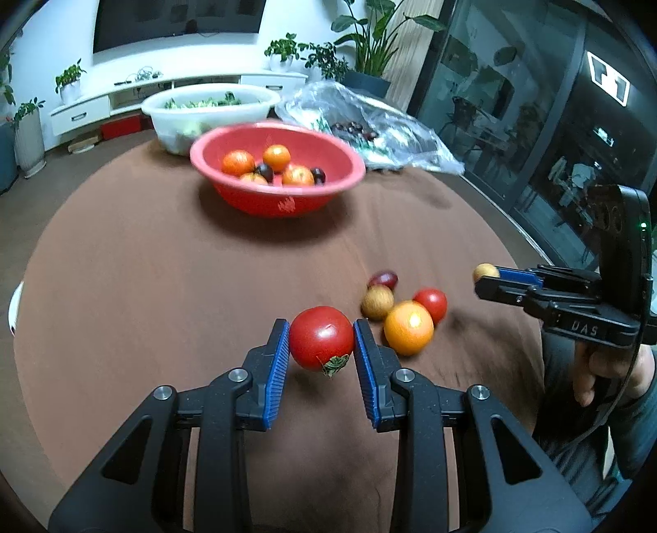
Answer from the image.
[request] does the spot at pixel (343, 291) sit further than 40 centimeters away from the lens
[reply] no
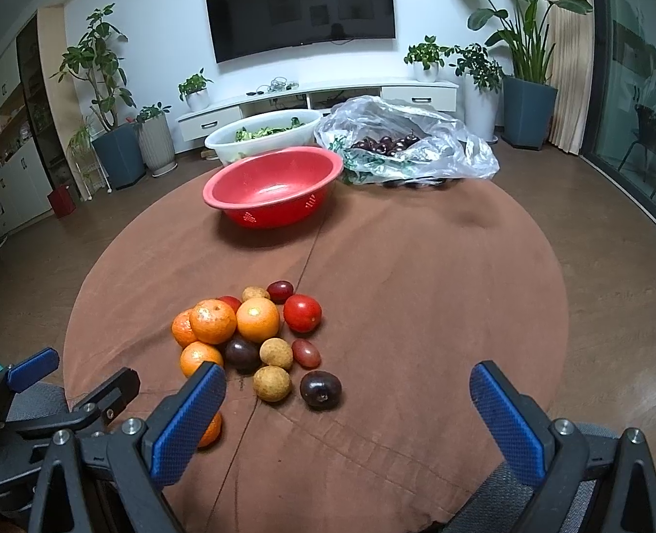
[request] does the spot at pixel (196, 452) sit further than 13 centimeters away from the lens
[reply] yes
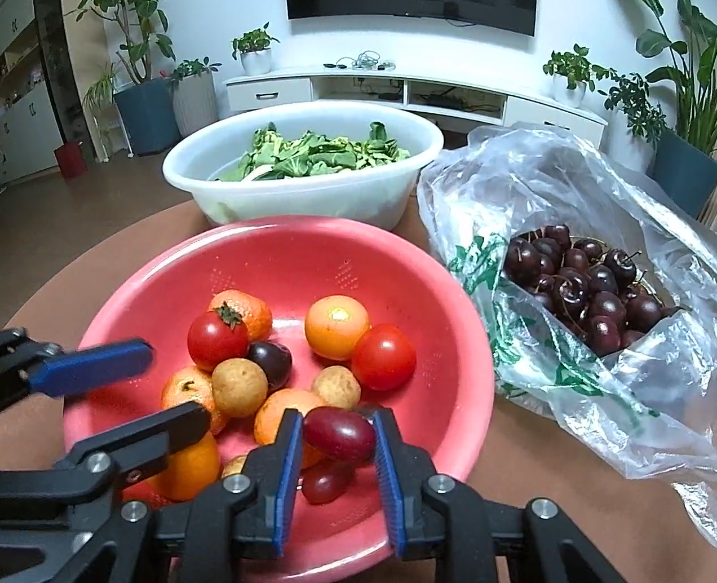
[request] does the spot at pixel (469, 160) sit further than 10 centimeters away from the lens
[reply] yes
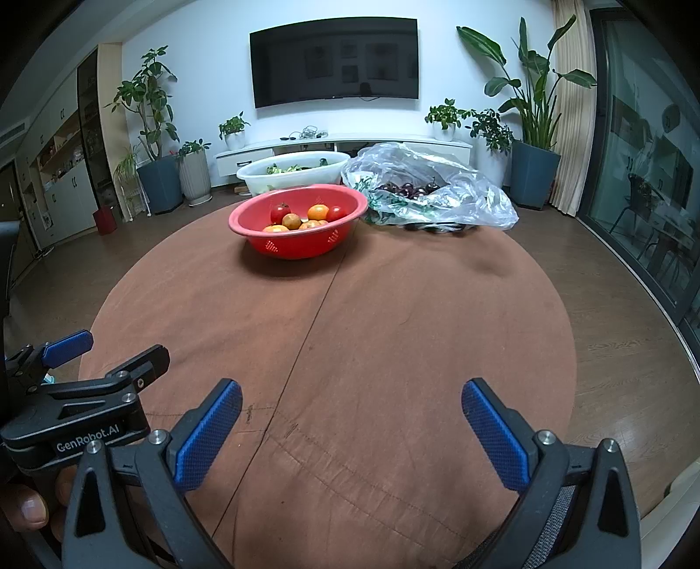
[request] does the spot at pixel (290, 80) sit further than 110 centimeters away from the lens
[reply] yes
